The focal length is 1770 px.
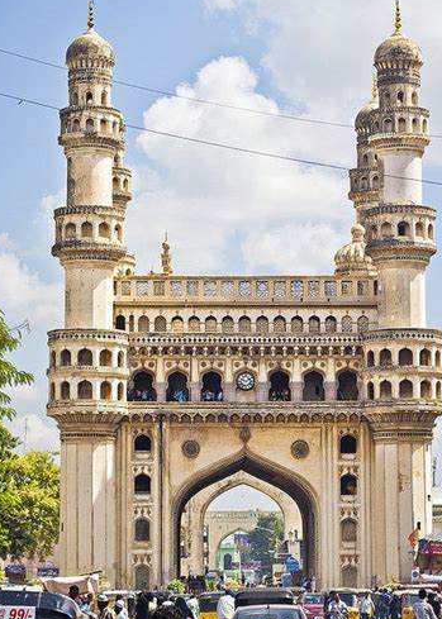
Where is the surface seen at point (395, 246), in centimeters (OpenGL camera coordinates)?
(644, 233, -6515)

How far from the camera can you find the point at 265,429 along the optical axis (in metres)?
67.0

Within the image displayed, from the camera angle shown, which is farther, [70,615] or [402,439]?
[402,439]

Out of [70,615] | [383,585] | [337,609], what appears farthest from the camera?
[383,585]

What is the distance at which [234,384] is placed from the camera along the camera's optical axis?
220 feet

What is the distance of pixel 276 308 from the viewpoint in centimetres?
6656

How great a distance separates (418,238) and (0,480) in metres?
20.7

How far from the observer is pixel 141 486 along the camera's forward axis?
219ft

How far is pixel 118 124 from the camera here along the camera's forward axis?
68.4m

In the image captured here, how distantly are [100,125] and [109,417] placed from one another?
1115 cm

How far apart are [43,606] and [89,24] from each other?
2247 inches

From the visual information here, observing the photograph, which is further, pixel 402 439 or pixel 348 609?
pixel 402 439

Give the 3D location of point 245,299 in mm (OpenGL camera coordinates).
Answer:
(909, 383, -66812)

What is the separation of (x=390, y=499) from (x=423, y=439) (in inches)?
97.6

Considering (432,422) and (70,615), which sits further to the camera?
(432,422)

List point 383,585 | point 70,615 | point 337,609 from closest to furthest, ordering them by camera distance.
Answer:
1. point 70,615
2. point 337,609
3. point 383,585

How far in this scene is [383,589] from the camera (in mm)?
59248

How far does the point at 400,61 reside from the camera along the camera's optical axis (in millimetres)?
67856

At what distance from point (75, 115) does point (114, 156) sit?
149 inches

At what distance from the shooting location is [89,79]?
6790cm

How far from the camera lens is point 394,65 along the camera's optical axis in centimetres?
6786

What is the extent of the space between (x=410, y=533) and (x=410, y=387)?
17.4 ft

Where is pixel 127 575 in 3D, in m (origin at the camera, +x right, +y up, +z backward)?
(-3.47, -9.85, -65.65)
